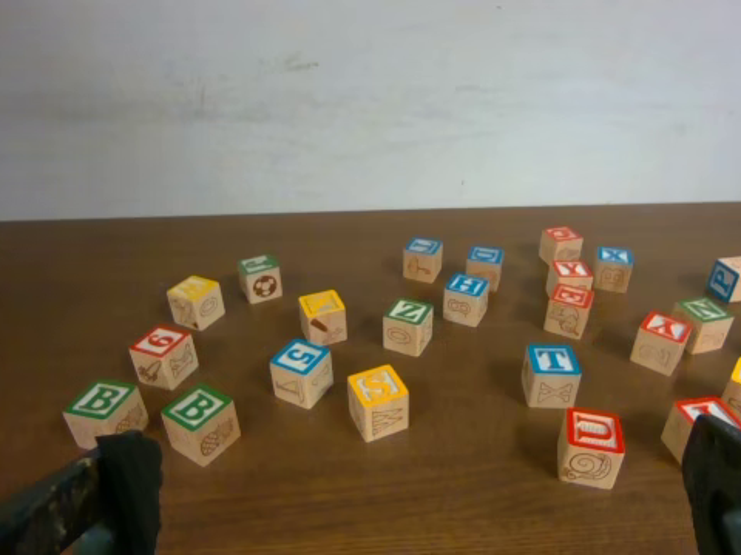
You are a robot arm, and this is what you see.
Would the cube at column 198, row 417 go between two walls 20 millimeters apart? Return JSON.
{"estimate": false}
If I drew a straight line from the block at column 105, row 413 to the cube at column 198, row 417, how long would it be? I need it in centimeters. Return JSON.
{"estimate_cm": 5.4}
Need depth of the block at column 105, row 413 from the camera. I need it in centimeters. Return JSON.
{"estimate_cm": 28.9}
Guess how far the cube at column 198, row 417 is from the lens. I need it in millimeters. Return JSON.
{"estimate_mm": 289}
